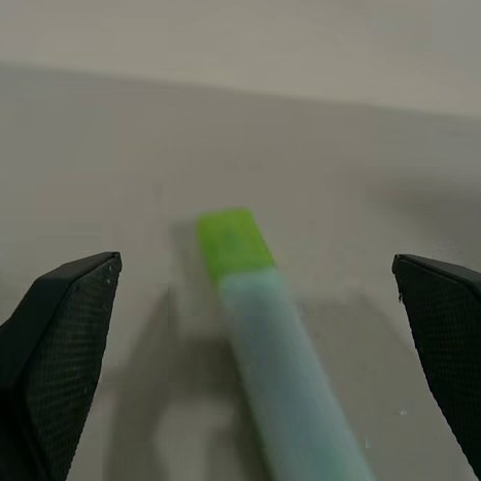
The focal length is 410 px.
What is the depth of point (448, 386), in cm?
7.9
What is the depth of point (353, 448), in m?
0.102
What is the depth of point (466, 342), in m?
0.074
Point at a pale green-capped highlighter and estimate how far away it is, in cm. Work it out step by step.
Position in the image: (275, 346)
Edges: (240, 366), (309, 339)
Size in the image = √((309 - 240)² + (366 - 339)²) = 74 px
Actual size ≈ 2.2 cm
Distance from the camera = focal length × actual size / size in the image = 410 × 2.2 / 74 = 12.2 cm
